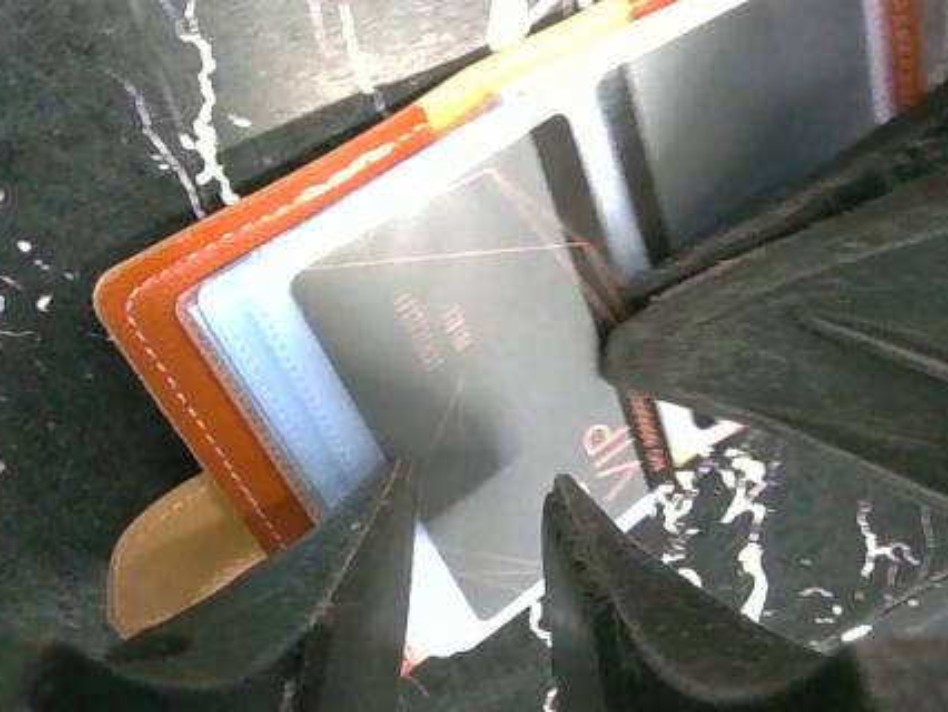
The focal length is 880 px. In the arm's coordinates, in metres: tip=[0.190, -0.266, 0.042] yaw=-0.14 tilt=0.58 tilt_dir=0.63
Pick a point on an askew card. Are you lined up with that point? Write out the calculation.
Askew card: at (446, 341)
Where the gripper would land: (447, 456)
Error right in the image ≈ 0.001 m
Error up in the image ≈ 0.021 m
Image right, in the arm's axes = (cos(yaw), sin(yaw)) = (cos(-0.14), sin(-0.14)) = (0.990, -0.140)
Image up, in the arm's axes = (-sin(yaw), cos(yaw)) = (0.140, 0.990)
Move = error right × image right + error up × image up = 0.001 × (0.990, -0.140) + 0.021 × (0.140, 0.990) = (0.004, 0.021) m
Goal = tip + move = (0.190, -0.266) + (0.004, 0.021) = (0.194, -0.245) m
Length of the move = √(0.004² + 0.021²) = 0.021 m
Lined up (within 0.02 m)? 0.021 ≥ 0.02, so no
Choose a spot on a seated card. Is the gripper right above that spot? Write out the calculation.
Seated card: at (768, 85)
Where the gripper would land: (447, 456)
Error right in the image ≈ 0.065 m
Error up in the image ≈ 0.060 m
Image right, in the arm's axes = (cos(yaw), sin(yaw)) = (cos(-0.14), sin(-0.14)) = (0.990, -0.140)
Image up, in the arm's axes = (-sin(yaw), cos(yaw)) = (0.140, 0.990)
Move = error right × image right + error up × image up = 0.065 × (0.990, -0.140) + 0.060 × (0.140, 0.990) = (0.073, 0.050) m
Goal = tip + move = (0.190, -0.266) + (0.073, 0.050) = (0.263, -0.216) m
Length of the move = √(0.073² + 0.050²) = 0.088 m
Lined up (within 0.02 m)? 0.088 ≥ 0.02, so no
